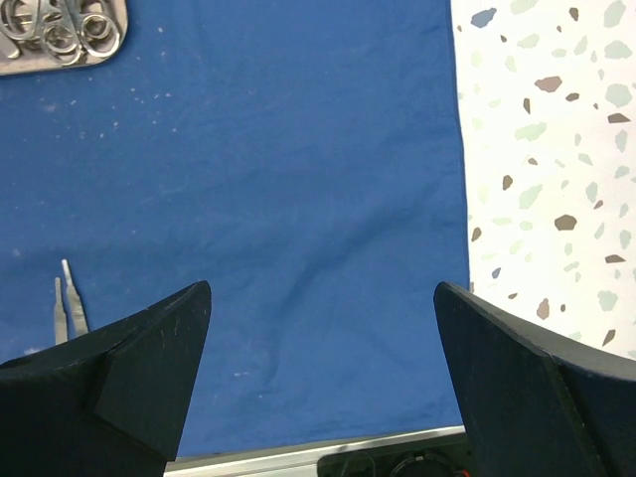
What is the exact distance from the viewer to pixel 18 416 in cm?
5.7

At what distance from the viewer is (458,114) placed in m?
0.304

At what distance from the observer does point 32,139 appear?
0.292m

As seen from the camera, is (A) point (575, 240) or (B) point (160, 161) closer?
(B) point (160, 161)

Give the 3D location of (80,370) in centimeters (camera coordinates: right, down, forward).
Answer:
(-4.5, 2.3, 7.1)

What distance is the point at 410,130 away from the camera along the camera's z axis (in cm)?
30.1

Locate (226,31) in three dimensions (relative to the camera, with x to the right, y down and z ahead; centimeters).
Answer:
(-7.2, -15.4, 28.0)

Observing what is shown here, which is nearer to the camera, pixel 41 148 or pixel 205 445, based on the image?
pixel 41 148

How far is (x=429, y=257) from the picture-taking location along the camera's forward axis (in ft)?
1.082

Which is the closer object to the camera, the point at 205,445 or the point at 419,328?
the point at 419,328

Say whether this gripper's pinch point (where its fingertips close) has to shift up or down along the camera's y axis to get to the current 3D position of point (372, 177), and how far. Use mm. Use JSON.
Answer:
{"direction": "up", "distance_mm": 71}

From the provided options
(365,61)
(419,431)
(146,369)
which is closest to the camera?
(146,369)

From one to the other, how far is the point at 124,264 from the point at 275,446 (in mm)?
218

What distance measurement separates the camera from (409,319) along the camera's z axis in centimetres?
34.5

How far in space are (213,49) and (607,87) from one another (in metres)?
0.305

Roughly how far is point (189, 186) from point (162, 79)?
8.0 cm

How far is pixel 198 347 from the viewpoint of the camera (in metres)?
0.135

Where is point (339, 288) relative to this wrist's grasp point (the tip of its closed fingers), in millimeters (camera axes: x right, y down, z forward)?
(13, 19, 184)

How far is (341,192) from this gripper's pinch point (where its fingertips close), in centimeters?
17.1

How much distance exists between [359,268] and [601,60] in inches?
9.78

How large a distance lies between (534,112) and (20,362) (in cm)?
34.7

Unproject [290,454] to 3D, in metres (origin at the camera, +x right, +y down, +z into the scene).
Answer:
(-0.035, 0.207, 0.383)

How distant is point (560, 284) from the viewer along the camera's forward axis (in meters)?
0.346

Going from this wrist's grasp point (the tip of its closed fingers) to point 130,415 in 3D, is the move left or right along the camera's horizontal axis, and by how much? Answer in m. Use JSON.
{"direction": "left", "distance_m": 0.043}

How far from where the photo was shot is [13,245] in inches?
12.16

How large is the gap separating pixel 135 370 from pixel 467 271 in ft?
0.971

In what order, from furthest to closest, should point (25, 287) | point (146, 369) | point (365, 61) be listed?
point (25, 287) > point (365, 61) > point (146, 369)
